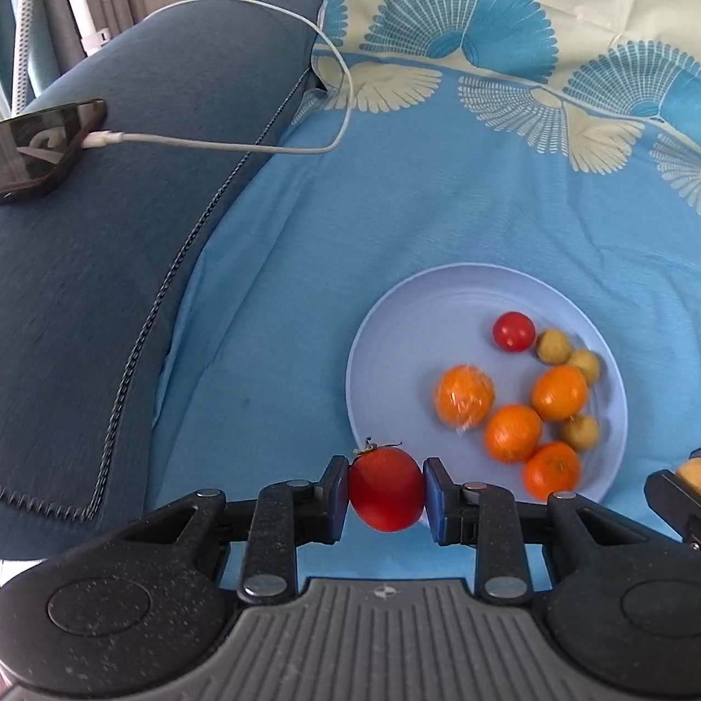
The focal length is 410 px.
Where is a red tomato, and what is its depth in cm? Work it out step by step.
Position in the image: (514, 334)
Edge pixels: (514, 312), (514, 352)
Apparent size = 352 - 312 = 40 px
Physical size: about 2.8 cm
Distance from the camera = focal length * physical size / apparent size = 410 * 2.8 / 40 = 28.7 cm
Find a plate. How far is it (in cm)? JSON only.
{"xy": [431, 324], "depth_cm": 28.3}
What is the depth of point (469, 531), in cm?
9.6
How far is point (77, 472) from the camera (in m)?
0.169
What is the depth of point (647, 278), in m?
0.339
